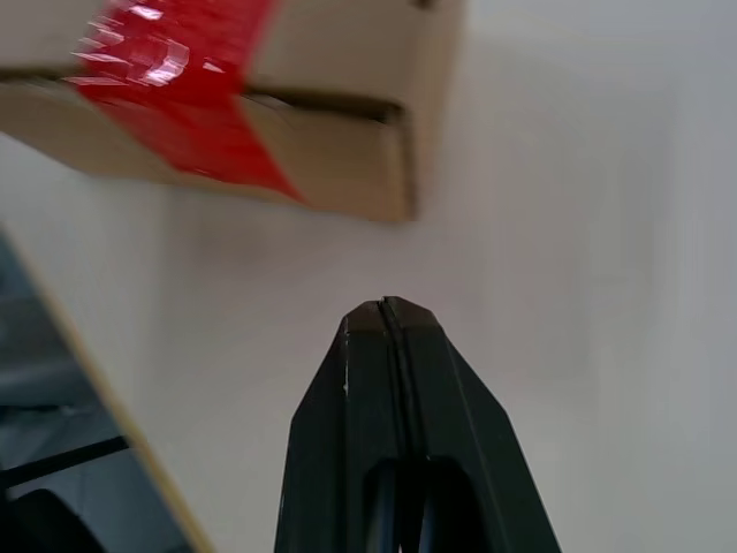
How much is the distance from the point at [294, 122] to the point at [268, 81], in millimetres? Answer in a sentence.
A string stretched from the point at [294, 122] to the point at [268, 81] would measure 12 mm.

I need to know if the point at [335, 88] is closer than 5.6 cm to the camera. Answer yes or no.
no

